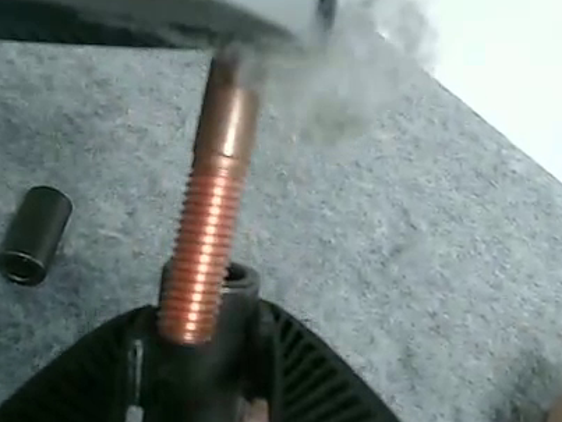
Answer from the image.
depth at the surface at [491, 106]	451 millimetres.
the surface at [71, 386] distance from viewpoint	96 millimetres.
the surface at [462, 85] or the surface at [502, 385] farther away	The surface at [462, 85].
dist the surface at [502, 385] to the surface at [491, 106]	228 millimetres.
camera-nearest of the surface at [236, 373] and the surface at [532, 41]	The surface at [236, 373].
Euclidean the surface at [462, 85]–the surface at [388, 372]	265 millimetres.
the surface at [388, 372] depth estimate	259 millimetres.
